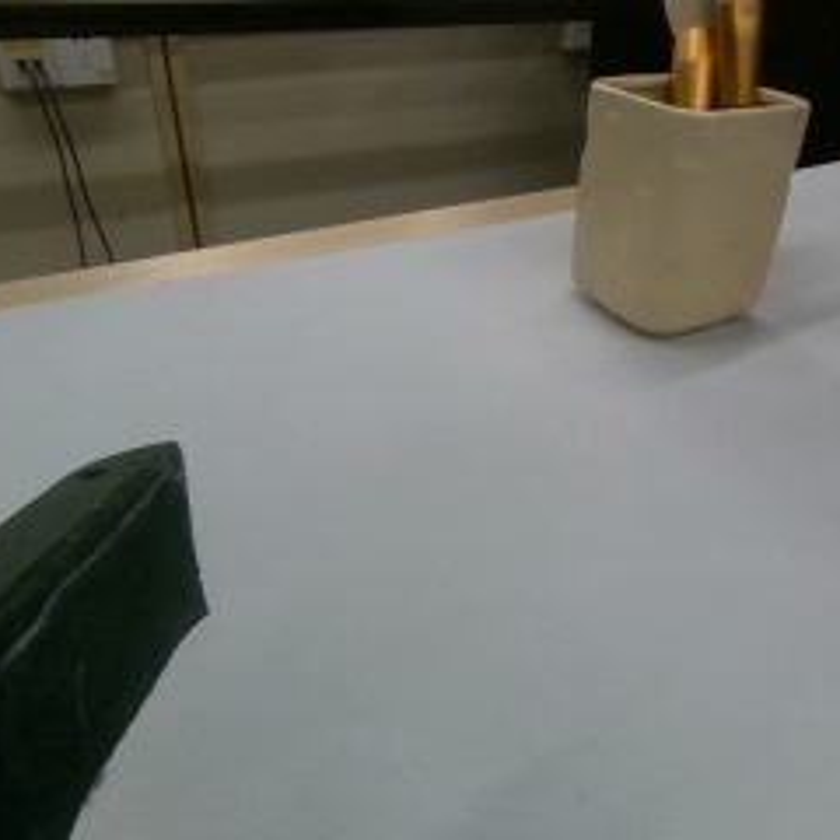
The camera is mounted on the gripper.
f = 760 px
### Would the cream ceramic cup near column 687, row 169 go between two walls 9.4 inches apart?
yes

